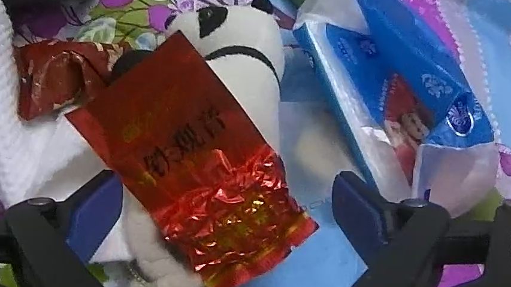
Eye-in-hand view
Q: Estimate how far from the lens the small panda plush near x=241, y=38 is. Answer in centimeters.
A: 22.0 cm
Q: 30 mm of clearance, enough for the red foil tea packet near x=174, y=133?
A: nope
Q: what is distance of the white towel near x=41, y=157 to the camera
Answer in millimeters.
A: 171 mm
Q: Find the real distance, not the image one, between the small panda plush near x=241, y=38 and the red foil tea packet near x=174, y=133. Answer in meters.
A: 0.068 m
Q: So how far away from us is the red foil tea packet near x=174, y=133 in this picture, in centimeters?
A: 17.2 cm
